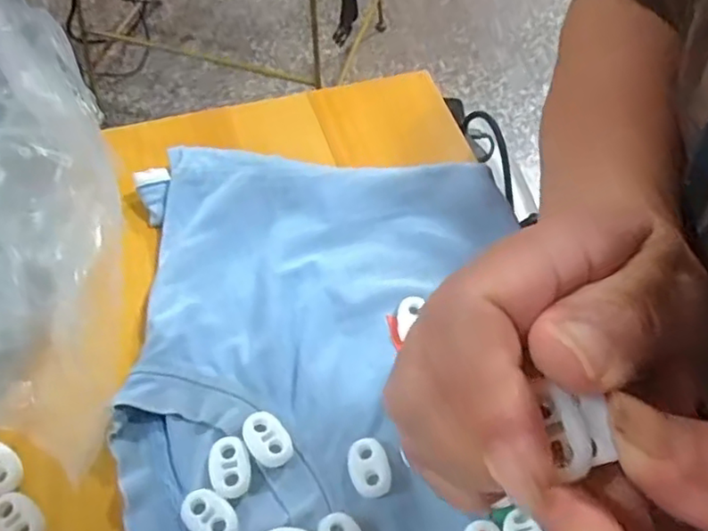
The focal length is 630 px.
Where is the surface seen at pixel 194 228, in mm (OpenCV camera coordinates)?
(-73, -17, 285)

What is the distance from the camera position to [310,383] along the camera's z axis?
254mm

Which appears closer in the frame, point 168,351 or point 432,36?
point 168,351

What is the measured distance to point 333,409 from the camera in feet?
0.82

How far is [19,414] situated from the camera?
230 mm

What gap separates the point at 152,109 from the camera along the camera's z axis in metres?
1.09

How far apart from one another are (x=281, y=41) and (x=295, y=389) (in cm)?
105.7

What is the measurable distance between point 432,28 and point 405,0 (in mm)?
90

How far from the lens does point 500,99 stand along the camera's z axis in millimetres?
1146

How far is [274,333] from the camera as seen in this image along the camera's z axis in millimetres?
262

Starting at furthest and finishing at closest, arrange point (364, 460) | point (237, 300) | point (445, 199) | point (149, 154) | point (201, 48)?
point (201, 48), point (149, 154), point (445, 199), point (237, 300), point (364, 460)

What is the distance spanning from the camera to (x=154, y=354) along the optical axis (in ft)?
0.82

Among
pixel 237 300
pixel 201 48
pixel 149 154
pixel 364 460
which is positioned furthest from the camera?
pixel 201 48

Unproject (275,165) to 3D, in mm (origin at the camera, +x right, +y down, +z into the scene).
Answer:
(-38, -49, 303)

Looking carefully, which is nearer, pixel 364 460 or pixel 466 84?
pixel 364 460

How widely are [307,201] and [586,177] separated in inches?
4.93

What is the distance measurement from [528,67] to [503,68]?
46 mm

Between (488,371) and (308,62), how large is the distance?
3.614 ft

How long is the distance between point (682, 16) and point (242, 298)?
0.728ft

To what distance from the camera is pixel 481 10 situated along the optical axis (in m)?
1.29

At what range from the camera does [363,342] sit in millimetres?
268

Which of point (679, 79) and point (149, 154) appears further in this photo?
point (149, 154)

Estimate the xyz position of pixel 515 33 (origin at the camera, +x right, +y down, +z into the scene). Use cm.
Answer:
(32.4, -46.5, 125.5)
